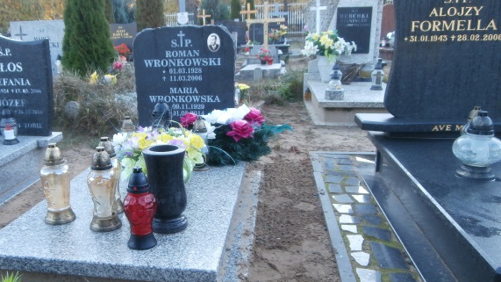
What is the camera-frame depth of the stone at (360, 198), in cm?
262.0
